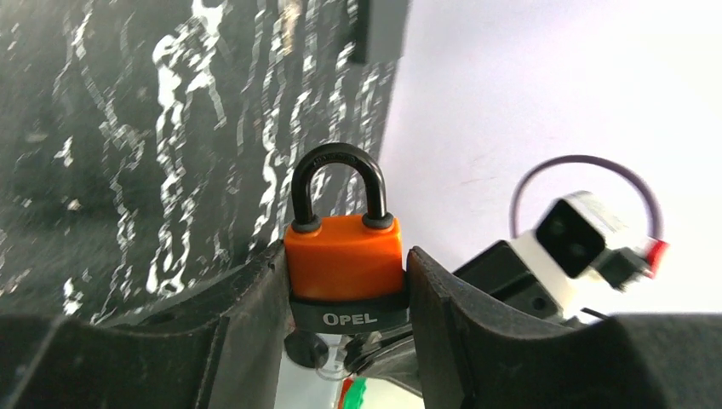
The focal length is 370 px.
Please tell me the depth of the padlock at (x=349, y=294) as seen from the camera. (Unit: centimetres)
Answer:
13.0 cm
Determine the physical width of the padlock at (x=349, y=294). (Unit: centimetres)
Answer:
4.0 cm
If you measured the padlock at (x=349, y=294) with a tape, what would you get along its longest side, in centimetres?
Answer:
6.8 cm
